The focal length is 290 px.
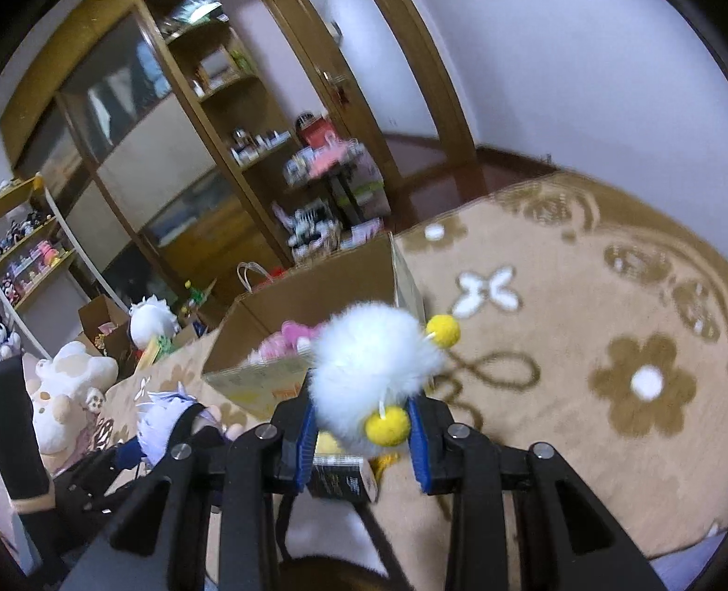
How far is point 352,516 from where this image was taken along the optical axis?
0.683 ft

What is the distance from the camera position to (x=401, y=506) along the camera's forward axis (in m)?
0.20

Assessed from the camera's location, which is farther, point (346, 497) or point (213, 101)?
point (213, 101)

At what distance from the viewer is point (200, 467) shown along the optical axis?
0.206 feet

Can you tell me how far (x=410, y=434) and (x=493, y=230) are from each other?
1.332ft

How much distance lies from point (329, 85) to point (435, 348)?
198.3 cm

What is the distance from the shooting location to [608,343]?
8.10 inches

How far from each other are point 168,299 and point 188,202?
66.1 centimetres

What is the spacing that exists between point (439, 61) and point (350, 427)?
2274 mm

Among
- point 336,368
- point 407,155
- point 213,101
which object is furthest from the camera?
point 407,155

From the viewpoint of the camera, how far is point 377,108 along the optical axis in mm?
1674

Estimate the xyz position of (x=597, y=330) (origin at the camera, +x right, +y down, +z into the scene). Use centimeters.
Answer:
(23.9, 3.4, 22.1)

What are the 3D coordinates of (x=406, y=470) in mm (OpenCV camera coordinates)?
(39, 158, 225)

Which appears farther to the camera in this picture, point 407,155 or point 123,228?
point 407,155

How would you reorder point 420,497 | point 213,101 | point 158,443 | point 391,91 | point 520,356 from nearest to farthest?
point 158,443 → point 420,497 → point 520,356 → point 213,101 → point 391,91

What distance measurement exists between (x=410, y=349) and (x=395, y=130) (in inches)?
81.21

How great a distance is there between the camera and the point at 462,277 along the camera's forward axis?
0.37m

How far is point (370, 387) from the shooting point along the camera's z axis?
9.6 centimetres

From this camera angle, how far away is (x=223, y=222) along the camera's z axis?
1402mm

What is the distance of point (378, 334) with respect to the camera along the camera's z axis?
0.11 m

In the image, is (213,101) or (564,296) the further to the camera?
(213,101)

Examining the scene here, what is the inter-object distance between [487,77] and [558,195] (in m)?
1.52

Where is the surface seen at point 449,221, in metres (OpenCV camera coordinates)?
(0.153, -0.133, 0.491)
